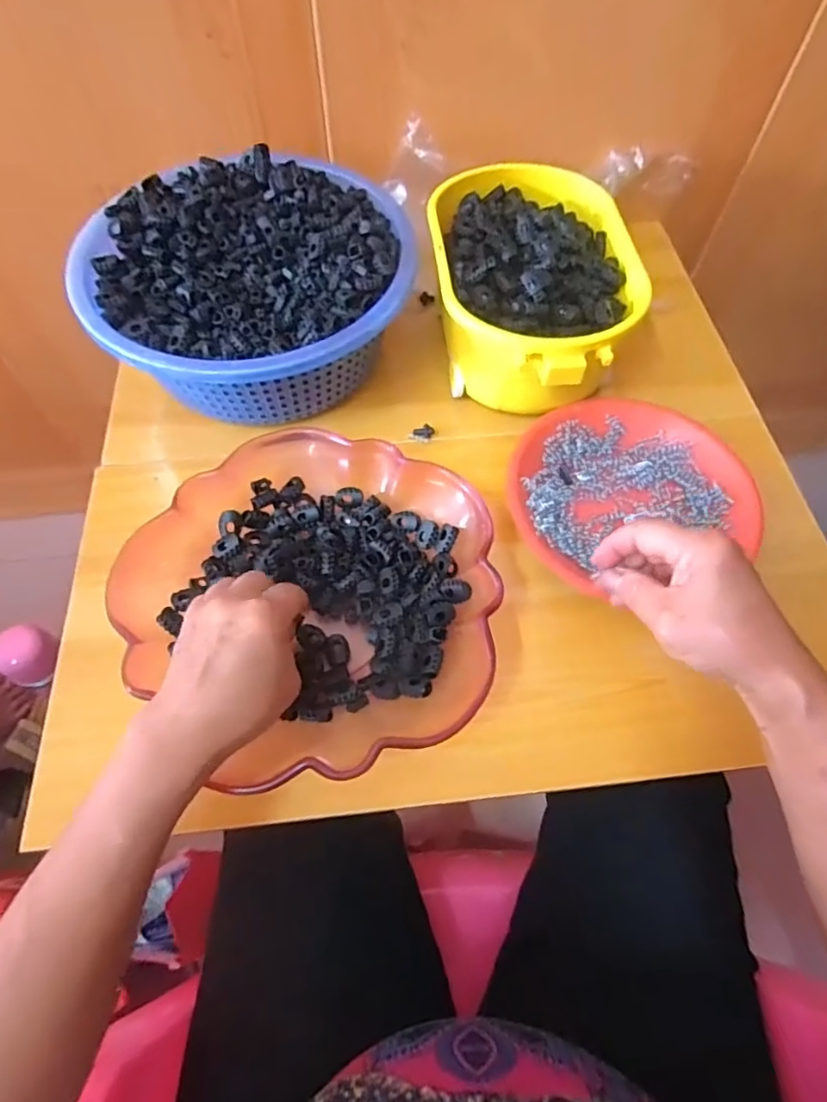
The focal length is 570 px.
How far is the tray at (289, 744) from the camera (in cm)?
39.4
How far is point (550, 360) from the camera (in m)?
0.469
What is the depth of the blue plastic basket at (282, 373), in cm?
50.0
